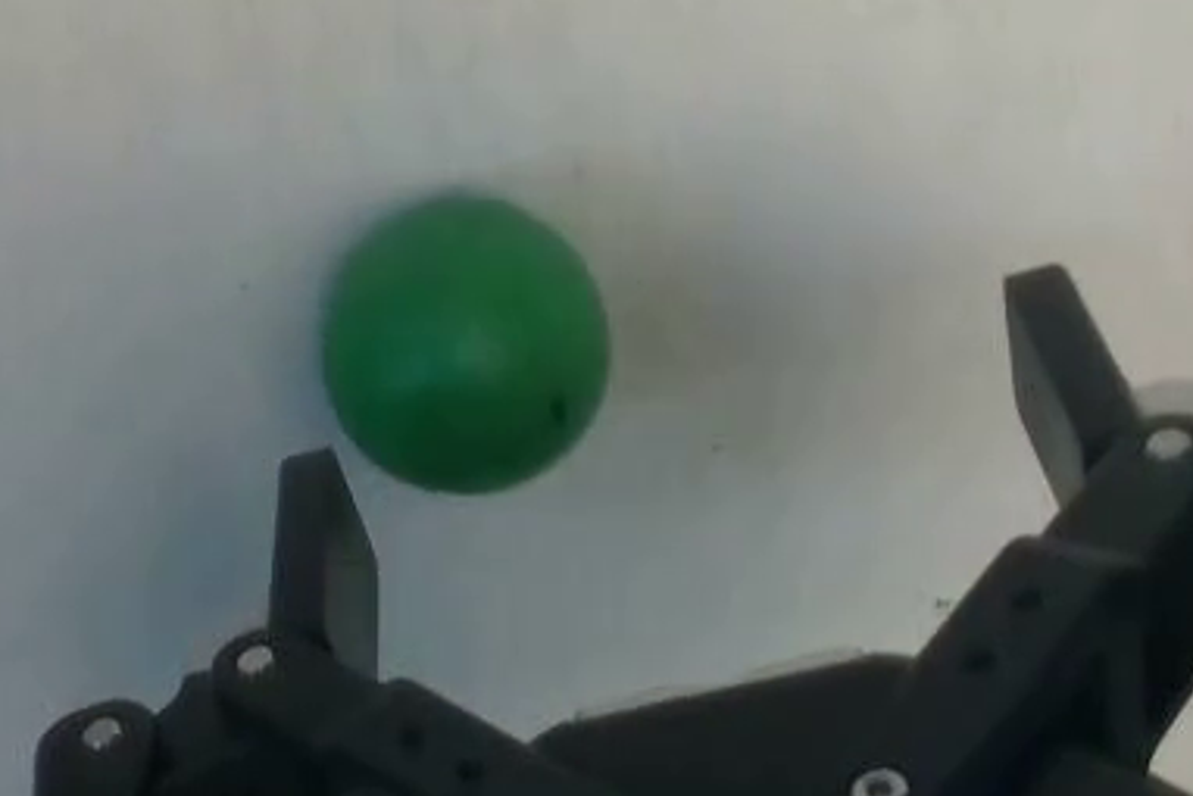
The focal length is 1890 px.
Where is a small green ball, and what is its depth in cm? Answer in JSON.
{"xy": [463, 341], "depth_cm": 26.1}
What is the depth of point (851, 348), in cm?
31.1
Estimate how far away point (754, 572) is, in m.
0.343
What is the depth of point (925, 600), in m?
0.351
